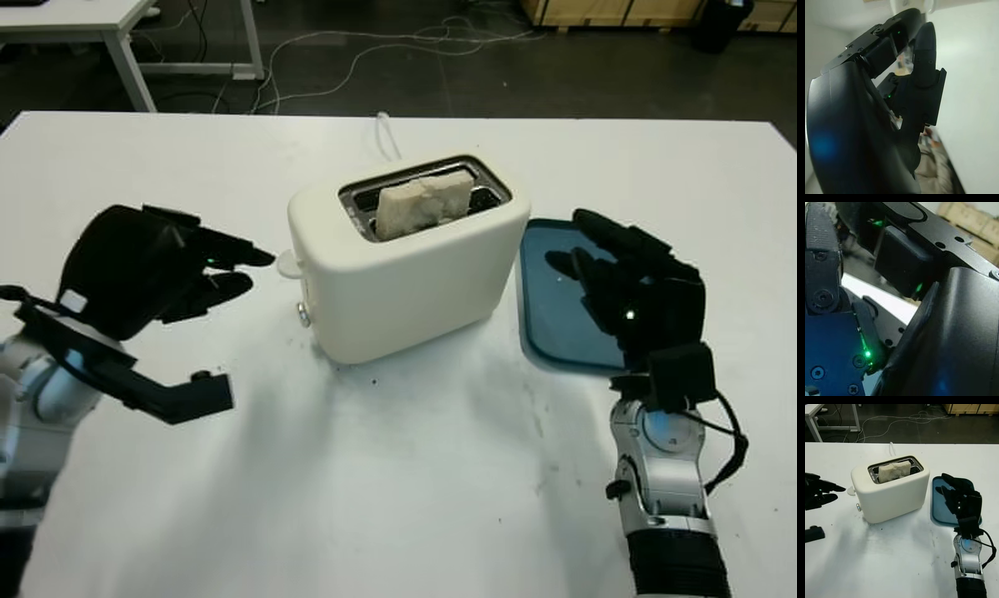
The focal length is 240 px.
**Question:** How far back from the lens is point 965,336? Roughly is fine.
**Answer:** approximately 6 cm

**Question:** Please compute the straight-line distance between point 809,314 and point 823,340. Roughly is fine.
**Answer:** approximately 1 cm

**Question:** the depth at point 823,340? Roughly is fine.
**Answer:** approximately 7 cm

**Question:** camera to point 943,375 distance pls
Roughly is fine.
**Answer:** approximately 6 cm

